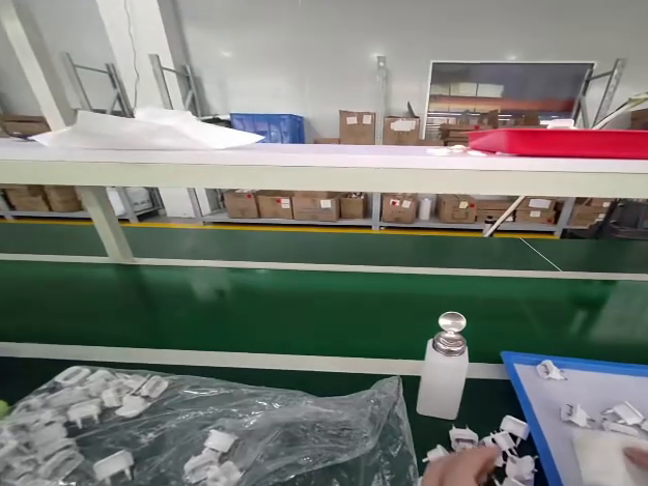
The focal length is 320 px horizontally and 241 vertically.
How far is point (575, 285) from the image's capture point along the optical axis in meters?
1.302

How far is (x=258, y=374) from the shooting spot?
0.611 metres

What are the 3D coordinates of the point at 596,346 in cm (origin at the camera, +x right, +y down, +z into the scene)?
(120.4, 61.1, 125.4)

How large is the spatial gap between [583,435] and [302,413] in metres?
0.300

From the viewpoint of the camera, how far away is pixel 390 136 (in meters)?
2.823

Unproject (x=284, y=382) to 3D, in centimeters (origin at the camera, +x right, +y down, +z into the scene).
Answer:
(-6.7, 33.6, 60.3)

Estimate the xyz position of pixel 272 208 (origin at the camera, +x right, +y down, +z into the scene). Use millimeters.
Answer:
(-510, -483, 3573)

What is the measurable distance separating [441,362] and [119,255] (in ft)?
3.358

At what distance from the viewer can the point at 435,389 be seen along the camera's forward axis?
0.415m

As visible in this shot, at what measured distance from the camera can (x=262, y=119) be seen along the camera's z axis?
9.592 feet

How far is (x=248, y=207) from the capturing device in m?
3.653

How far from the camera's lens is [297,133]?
310.9 cm

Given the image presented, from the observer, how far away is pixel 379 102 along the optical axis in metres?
2.746

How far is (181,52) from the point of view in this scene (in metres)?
3.182
